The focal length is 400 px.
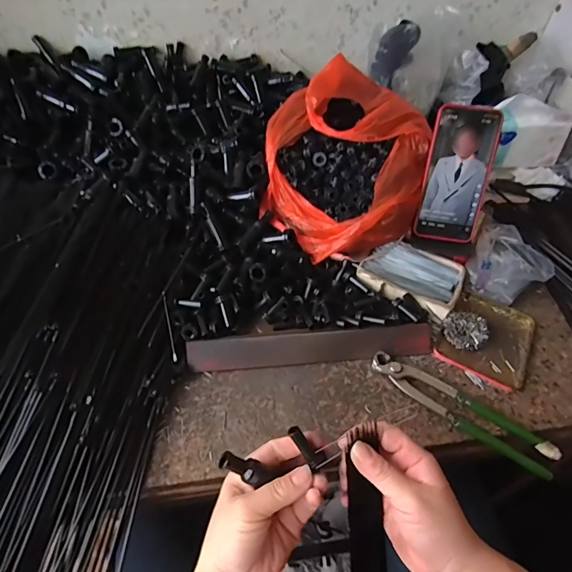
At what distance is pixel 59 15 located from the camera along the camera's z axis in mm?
636

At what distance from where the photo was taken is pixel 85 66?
0.639 m

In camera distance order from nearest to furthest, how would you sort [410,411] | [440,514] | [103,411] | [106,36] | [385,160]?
[440,514], [103,411], [410,411], [385,160], [106,36]

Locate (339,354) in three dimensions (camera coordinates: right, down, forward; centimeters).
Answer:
(6.4, 8.2, 47.9)

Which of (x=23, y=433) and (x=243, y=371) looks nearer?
(x=23, y=433)

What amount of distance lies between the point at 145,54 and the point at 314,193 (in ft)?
1.262

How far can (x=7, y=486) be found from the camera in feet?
1.123

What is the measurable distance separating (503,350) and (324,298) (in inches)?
9.04

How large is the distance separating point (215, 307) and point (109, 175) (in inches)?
9.59

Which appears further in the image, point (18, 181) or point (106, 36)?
point (106, 36)

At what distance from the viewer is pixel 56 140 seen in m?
0.609

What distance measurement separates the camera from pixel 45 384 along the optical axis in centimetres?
38.1

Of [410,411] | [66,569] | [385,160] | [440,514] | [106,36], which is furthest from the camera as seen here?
[106,36]

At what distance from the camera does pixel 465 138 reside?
1.615 ft

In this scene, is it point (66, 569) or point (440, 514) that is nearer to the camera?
point (440, 514)

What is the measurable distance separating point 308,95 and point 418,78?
0.875 feet

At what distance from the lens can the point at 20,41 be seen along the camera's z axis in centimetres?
64.0

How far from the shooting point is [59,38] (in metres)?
0.656

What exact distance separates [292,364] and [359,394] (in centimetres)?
8.2

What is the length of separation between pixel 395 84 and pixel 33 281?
61.3 cm

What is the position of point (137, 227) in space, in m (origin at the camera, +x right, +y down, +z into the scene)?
(-0.186, -0.074, 0.501)

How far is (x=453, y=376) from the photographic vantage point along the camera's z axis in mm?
469

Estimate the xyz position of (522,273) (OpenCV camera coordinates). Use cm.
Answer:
(29.9, -1.5, 50.5)
